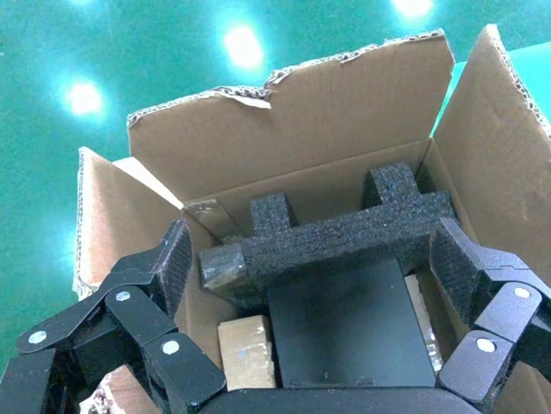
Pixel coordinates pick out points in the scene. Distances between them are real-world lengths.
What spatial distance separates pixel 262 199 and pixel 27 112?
399 millimetres

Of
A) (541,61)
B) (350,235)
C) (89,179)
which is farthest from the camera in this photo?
(541,61)

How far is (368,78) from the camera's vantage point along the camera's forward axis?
23.7cm

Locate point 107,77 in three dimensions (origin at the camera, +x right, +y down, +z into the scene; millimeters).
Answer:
(-230, -178, 520)

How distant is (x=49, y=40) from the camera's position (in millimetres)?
556

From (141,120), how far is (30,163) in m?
0.357

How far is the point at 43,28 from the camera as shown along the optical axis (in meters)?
0.566

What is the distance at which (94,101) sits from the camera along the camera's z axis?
51.2 cm

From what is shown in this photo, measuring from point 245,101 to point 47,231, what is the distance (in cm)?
36.8

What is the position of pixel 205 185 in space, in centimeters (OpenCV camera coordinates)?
(-5.6, -1.8, 30.5)

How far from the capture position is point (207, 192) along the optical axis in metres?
0.317

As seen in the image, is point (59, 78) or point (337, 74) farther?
point (59, 78)

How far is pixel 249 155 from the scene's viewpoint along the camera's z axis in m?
0.283

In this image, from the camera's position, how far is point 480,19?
45.9 centimetres

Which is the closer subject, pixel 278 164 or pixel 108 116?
pixel 278 164

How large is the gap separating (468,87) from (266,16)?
34.0 centimetres

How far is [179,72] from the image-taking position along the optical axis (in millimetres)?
503

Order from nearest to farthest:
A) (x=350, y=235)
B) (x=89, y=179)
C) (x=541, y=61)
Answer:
(x=89, y=179) → (x=350, y=235) → (x=541, y=61)

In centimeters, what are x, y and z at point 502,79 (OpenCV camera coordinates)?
(13.8, -7.7, 22.3)

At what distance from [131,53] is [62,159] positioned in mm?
174

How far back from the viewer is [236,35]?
50.7 cm

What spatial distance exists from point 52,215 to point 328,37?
16.37 inches

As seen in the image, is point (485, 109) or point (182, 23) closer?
point (485, 109)
